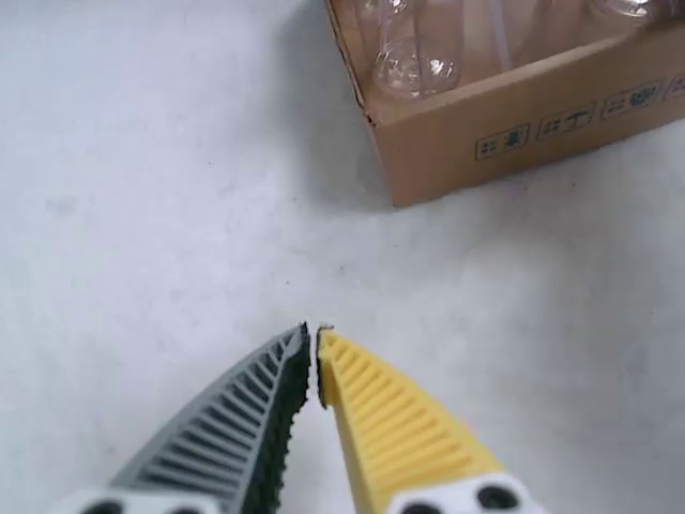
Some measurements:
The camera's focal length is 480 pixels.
the spot at pixel (382, 407) depth value: 0.098 meters.
the spot at pixel (360, 453) camera depth: 0.087 meters.
the spot at pixel (424, 426) depth estimate: 0.091 meters.
the spot at pixel (200, 123) depth (from camera): 0.308 meters.
relative depth the spot at pixel (285, 125) wrt the spot at pixel (222, 455): 0.204 meters.
the spot at pixel (262, 65) depth: 0.314 meters.
dist the spot at pixel (360, 453) to the spot at pixel (200, 123): 0.269 meters.
